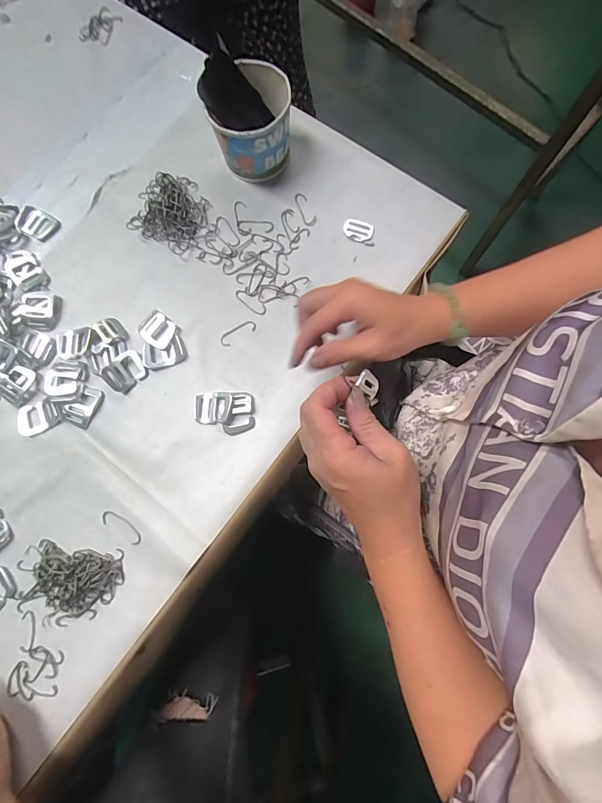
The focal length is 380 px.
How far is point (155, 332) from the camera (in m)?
0.420
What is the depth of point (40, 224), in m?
0.453
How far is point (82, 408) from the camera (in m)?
0.412
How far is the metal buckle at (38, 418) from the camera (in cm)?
41.2
